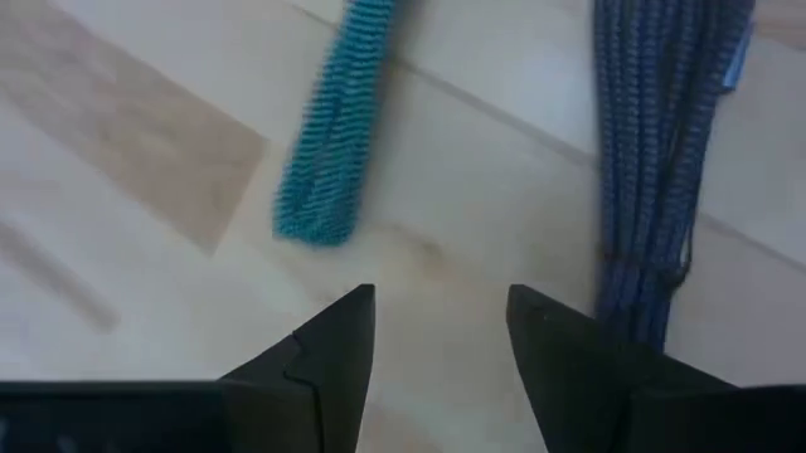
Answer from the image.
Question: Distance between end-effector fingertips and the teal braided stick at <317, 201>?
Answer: 1.9 in

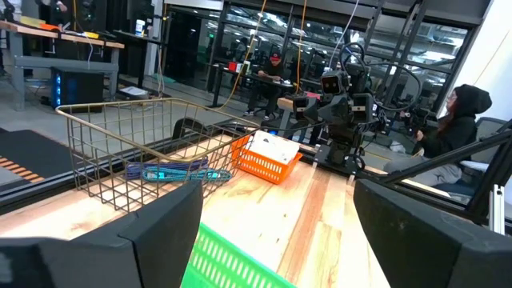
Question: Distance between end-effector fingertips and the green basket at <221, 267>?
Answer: 8.1 in

